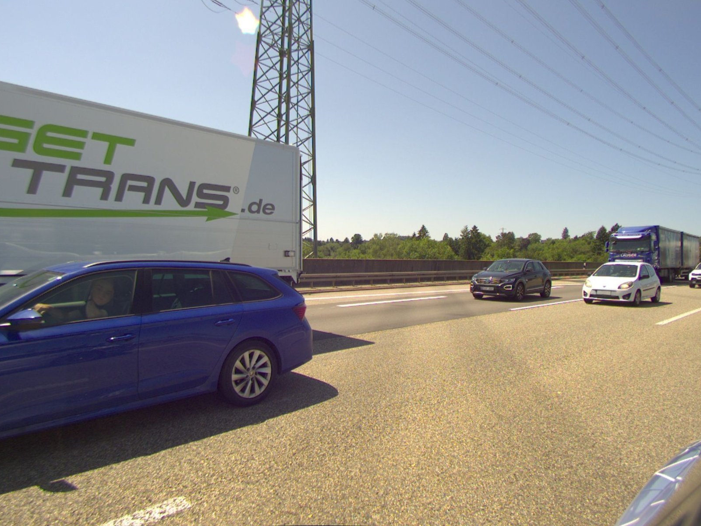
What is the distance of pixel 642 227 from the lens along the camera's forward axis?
3060cm

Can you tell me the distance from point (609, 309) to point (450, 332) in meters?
7.36

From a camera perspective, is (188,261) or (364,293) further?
(364,293)

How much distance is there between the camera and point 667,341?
8.38 meters

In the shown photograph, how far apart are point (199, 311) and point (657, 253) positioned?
33.9 metres

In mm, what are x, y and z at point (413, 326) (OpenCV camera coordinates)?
(1363, 1344, 9709)

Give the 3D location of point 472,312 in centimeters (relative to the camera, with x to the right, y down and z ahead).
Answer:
(337, 133, 1243)

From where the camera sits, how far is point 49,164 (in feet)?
18.4

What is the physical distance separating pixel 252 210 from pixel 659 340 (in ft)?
25.8

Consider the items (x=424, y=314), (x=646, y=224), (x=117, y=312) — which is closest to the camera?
(x=117, y=312)

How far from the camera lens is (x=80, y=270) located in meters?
3.48

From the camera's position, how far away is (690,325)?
1044cm

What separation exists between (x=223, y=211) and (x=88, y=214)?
7.11 ft

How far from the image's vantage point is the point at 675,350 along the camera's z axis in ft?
24.6

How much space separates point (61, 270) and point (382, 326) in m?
6.98

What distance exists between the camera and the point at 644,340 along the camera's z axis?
840cm

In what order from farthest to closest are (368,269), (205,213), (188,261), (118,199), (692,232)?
1. (692,232)
2. (368,269)
3. (205,213)
4. (118,199)
5. (188,261)

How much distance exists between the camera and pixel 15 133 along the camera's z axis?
211 inches

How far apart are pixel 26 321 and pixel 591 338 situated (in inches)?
360

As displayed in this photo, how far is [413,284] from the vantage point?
23698mm

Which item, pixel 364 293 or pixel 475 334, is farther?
pixel 364 293

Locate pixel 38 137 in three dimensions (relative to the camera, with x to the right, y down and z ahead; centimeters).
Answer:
(-418, -161, 553)

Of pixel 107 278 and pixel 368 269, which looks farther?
pixel 368 269
